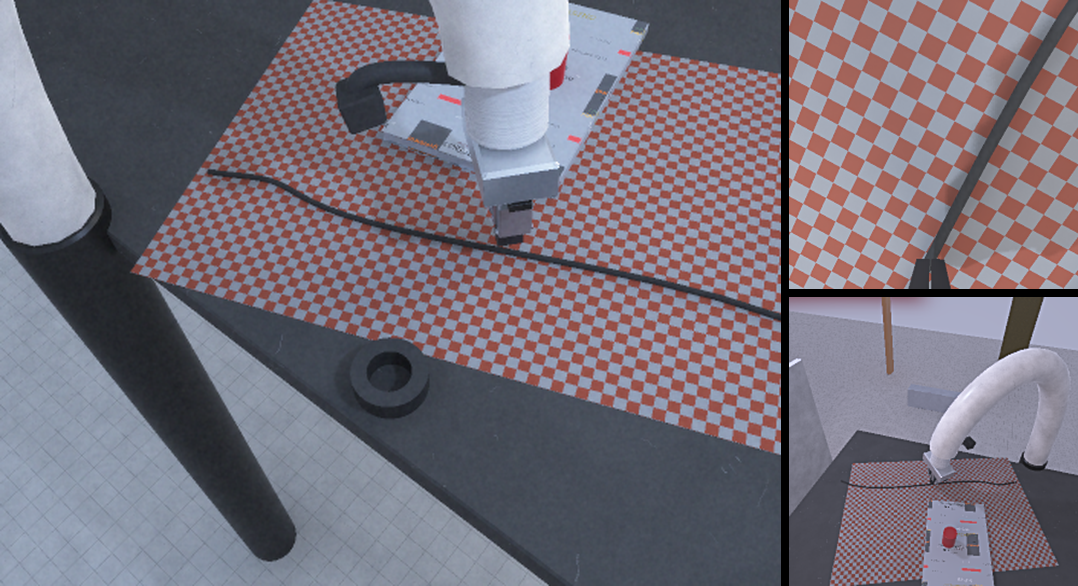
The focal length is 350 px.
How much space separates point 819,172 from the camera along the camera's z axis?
0.519 feet

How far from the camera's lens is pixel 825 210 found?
0.536 ft

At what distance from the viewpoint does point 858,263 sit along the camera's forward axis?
0.169 metres

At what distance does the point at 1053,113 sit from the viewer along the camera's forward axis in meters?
0.135

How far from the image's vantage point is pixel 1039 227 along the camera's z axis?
0.150 m

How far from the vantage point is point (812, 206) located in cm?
16.4

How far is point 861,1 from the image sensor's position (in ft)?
0.441

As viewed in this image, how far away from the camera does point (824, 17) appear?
0.454 ft

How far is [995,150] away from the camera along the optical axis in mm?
143
